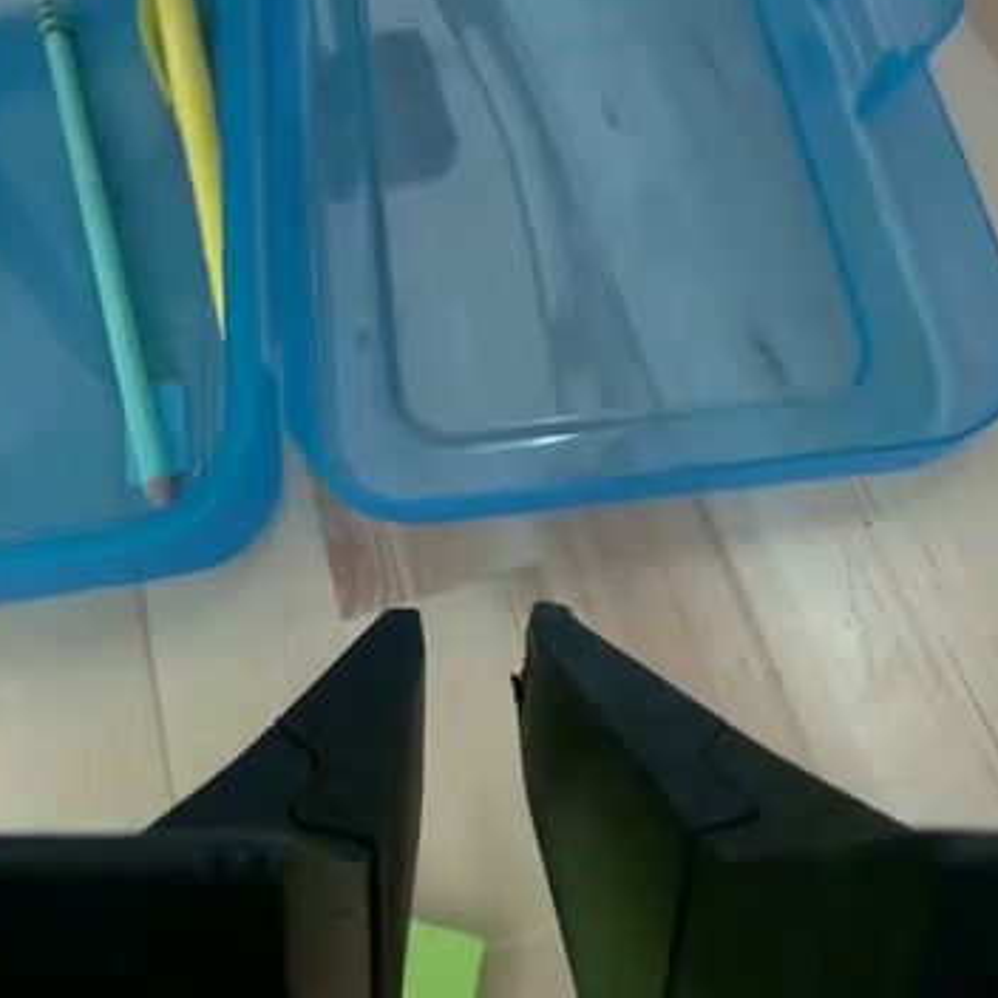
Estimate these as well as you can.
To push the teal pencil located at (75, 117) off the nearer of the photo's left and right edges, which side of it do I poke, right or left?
Right.

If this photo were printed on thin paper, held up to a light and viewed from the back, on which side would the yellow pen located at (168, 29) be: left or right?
Right.

